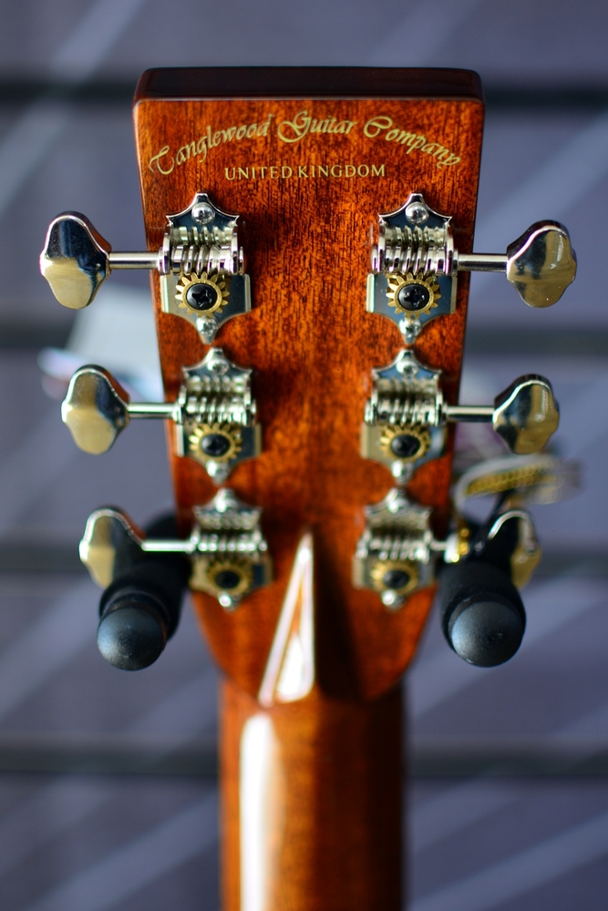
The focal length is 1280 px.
**Sanity check: how long is the tuning machine at (437,266) really? Use metres. Roughly is fine.**
Approx. 0.04 m

**What is the true 3D distance from the tuning machine at (437,266) to the acoustic guitar headstock at (314,364)? Use metres. Roughly is fine.**
Approx. 0.04 m

